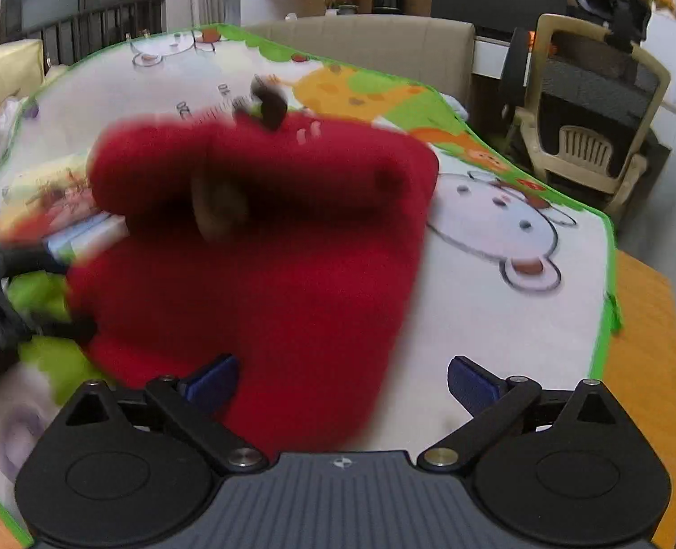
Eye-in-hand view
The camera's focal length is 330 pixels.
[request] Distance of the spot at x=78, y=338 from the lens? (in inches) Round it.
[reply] ~6 in
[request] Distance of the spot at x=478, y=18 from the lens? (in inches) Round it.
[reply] ~47 in
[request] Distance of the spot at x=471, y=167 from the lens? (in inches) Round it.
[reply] ~19 in
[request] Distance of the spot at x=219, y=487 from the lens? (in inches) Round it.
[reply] ~2 in
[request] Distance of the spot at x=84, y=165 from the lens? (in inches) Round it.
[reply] ~17 in
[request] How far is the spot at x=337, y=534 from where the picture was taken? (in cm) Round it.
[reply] ~4 cm
